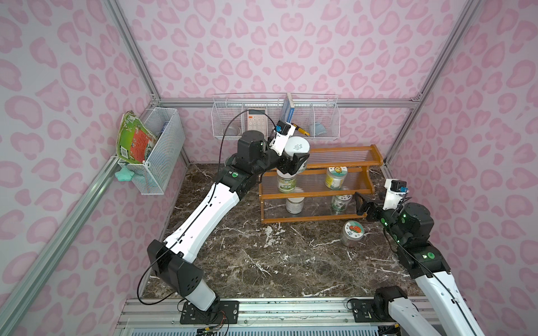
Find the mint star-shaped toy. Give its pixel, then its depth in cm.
(124, 174), 63.9 cm
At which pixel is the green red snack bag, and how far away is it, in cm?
(135, 142), 75.5 cm
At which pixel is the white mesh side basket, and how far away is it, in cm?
(152, 176), 74.2 cm
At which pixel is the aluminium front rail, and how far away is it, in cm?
(324, 316), 74.1 cm
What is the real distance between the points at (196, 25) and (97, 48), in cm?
32.8
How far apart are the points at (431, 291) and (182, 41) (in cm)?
109.5
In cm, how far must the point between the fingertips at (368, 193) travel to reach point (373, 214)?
10.7
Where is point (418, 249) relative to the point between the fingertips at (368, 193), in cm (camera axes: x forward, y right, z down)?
-20.3, 3.4, 12.4
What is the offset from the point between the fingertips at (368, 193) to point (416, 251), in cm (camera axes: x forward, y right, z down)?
-20.9, 2.5, 12.7
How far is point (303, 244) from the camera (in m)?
0.915
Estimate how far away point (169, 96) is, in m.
0.967
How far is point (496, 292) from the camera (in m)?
0.666
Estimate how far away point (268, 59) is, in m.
0.859
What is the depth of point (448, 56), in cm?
80.6
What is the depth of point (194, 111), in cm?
102.7
